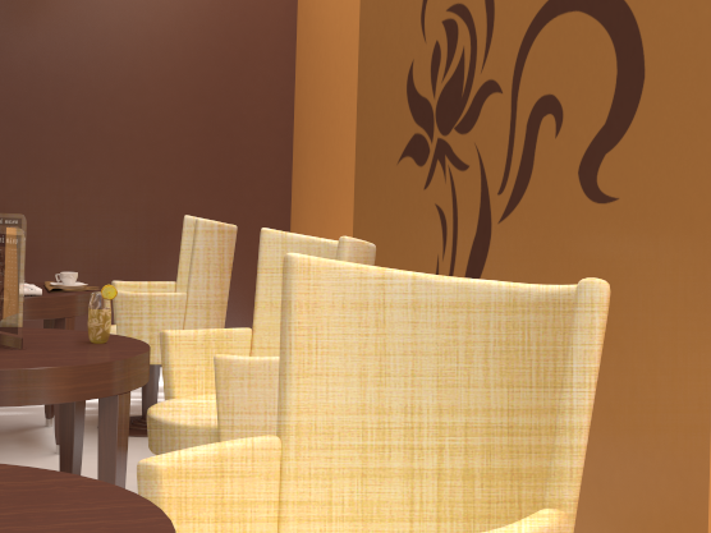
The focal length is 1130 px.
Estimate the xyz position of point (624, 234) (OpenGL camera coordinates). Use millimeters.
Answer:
(668, 80, -2819)

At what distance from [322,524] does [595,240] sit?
121 centimetres

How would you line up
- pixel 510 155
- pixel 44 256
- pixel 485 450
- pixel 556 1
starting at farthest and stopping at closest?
pixel 44 256, pixel 510 155, pixel 556 1, pixel 485 450

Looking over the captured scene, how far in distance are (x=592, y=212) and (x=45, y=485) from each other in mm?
1728

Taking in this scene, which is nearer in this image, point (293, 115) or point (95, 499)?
point (95, 499)

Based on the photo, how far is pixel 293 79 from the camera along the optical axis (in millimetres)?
6837

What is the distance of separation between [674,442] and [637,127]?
754 millimetres

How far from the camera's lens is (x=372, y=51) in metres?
5.13

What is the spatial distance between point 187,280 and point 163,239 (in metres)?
0.99

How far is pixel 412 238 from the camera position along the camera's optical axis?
4513 mm

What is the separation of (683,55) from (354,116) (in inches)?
117

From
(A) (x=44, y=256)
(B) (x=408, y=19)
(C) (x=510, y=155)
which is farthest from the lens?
(A) (x=44, y=256)

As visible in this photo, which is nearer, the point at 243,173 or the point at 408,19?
the point at 408,19

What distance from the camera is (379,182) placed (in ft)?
16.4

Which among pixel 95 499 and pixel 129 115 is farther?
pixel 129 115

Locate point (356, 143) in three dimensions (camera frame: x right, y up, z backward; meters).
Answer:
(0.00, 0.59, -5.39)

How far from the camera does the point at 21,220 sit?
5.06 meters

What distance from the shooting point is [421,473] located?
2117mm

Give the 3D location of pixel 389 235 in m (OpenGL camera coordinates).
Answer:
(0.14, 0.13, -4.83)

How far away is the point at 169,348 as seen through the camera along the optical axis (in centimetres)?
371

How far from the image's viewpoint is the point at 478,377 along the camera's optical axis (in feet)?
6.76

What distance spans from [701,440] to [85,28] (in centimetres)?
494

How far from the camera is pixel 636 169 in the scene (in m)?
2.76
